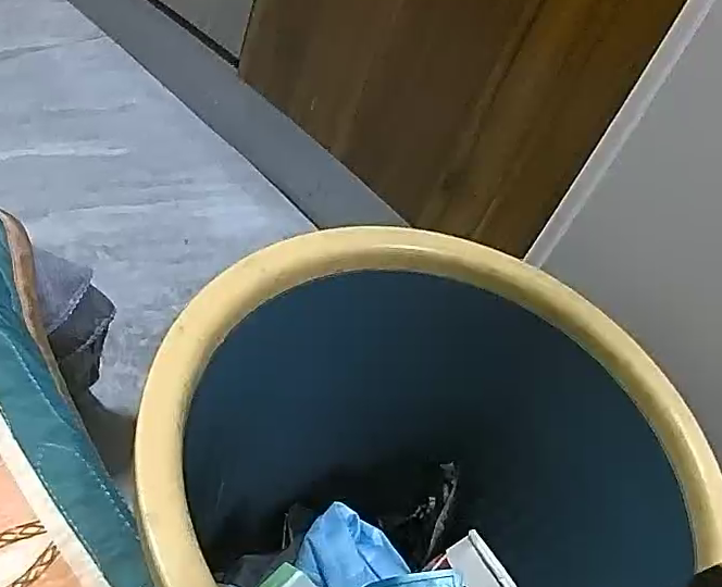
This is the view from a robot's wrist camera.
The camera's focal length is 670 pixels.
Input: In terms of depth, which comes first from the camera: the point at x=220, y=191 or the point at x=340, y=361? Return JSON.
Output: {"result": "point at x=340, y=361"}
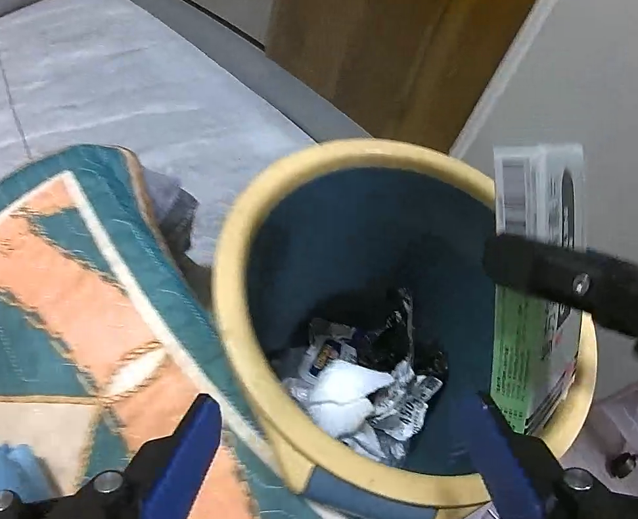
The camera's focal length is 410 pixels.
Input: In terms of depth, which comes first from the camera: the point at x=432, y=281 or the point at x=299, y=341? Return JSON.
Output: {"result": "point at x=432, y=281"}
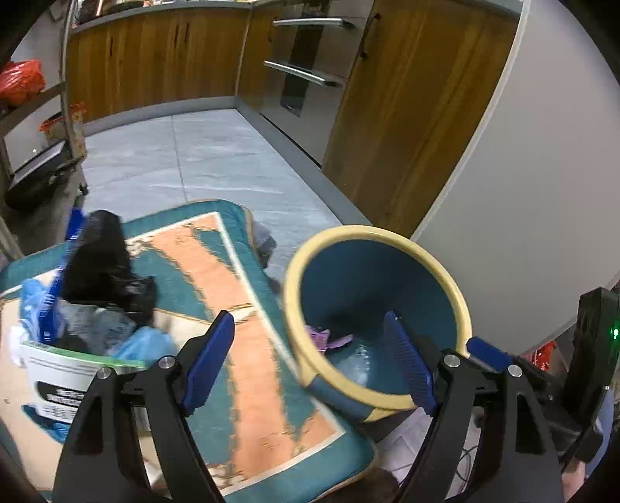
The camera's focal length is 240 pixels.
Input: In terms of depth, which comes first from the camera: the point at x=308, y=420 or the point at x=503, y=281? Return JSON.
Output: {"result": "point at x=308, y=420"}
